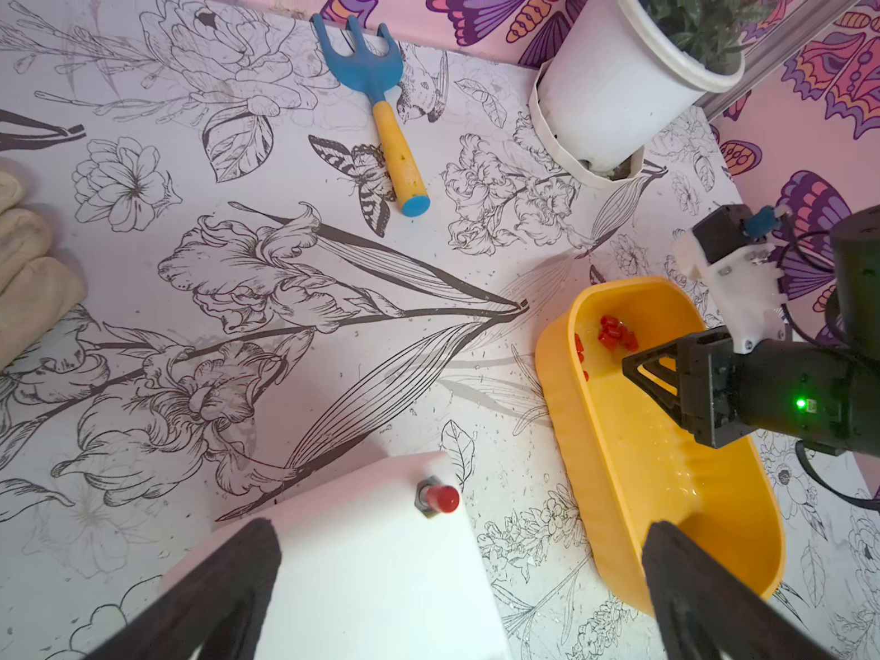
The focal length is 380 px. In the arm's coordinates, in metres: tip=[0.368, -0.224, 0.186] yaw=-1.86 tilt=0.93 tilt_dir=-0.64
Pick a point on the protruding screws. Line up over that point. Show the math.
Protruding screws: at (424, 499)
Where the gripper would land: (395, 523)
Gap right in the image ≈ 0.012 m
Gap up in the image ≈ 0.009 m
Image right, in the arm's axes = (cos(yaw), sin(yaw)) = (cos(-1.86), sin(-1.86)) = (-0.285, -0.958)
Image up, in the arm's axes = (-sin(yaw), cos(yaw)) = (0.958, -0.285)
Move = gap right × image right + gap up × image up = 0.012 × (-0.285, -0.958) + 0.009 × (0.958, -0.285) = (0.005, -0.014) m
Target = tip + move = (0.368, -0.224) + (0.005, -0.014) = (0.373, -0.238) m
Distance to move = √(0.005² + (-0.014)²) = 0.015 m
Lined up to begin with (within 0.02 m)? 0.015 < 0.02, so yes
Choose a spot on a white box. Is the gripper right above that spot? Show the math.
White box: at (351, 598)
Where the gripper would land: (395, 523)
Gap right in the image ≈ -0.014 m
Gap up in the image ≈ -0.022 m
Image right, in the arm's axes = (cos(yaw), sin(yaw)) = (cos(-1.86), sin(-1.86)) = (-0.285, -0.958)
Image up, in the arm's axes = (-sin(yaw), cos(yaw)) = (0.958, -0.285)
Move = gap right × image right + gap up × image up = -0.014 × (-0.285, -0.958) + (-0.022) × (0.958, -0.285) = (-0.017, 0.020) m
Target = tip + move = (0.368, -0.224) + (-0.017, 0.020) = (0.351, -0.204) m
Distance to move = √((-0.017)² + 0.020²) = 0.026 m
Lined up (within 0.02 m)? 0.026 ≥ 0.02, so no
